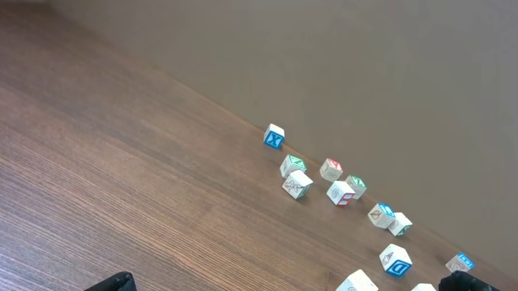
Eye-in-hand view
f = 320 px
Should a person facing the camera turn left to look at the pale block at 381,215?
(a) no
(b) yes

(b) yes

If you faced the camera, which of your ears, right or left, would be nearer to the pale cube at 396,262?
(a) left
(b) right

(a) left

